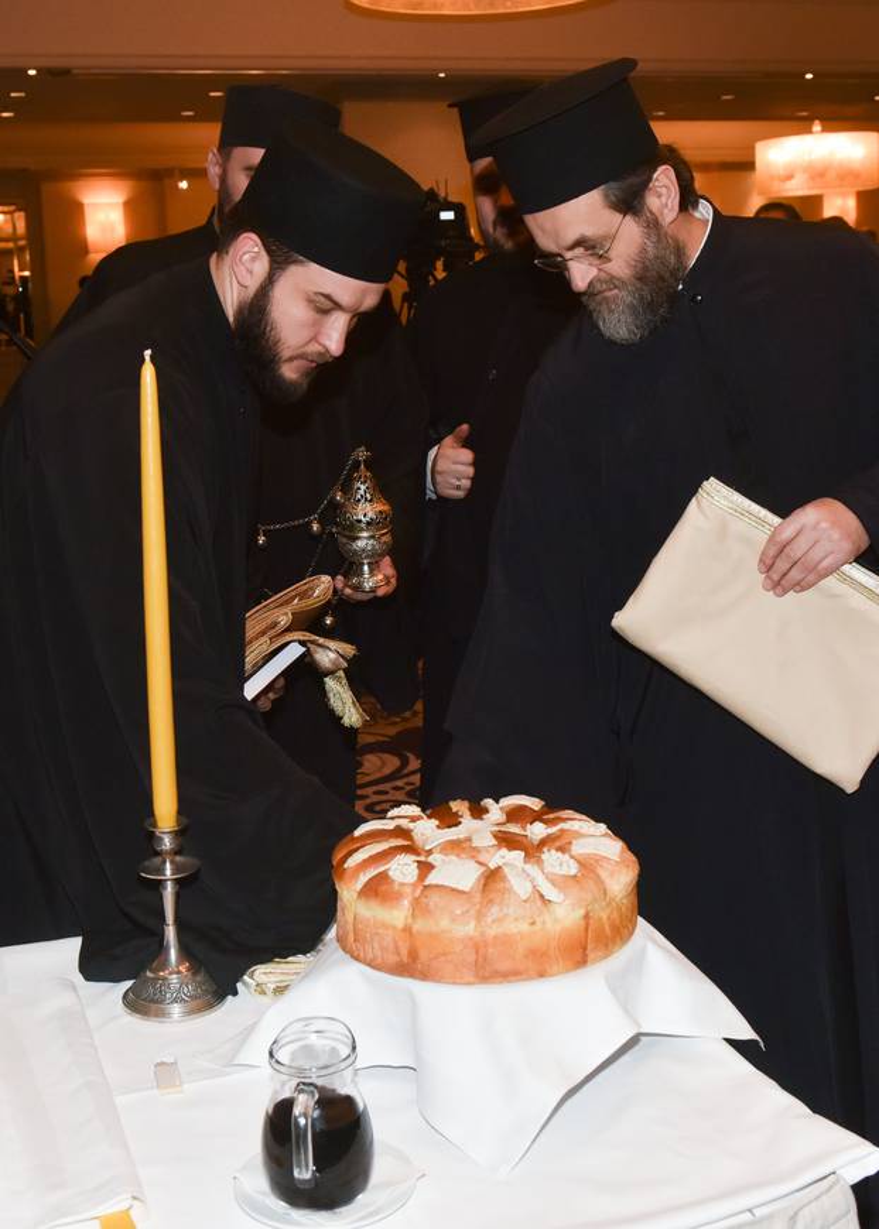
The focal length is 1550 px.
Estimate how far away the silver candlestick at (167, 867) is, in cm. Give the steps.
Edges: (179, 828), (154, 1020)
Physical size ≈ 18.1 cm
Size in pixels = √((179 - 154)² + (1020 - 828)²) = 194 px
Depth = focal length × physical size / size in pixels = 1550 × 18.1 / 194 = 144.6 cm
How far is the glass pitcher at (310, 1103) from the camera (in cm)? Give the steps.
Edges: (317, 1017), (317, 1212)
Physical size ≈ 13.3 cm
Size in pixels = 1212 - 1017 = 195 px
Depth = focal length × physical size / size in pixels = 1550 × 13.3 / 195 = 105.7 cm
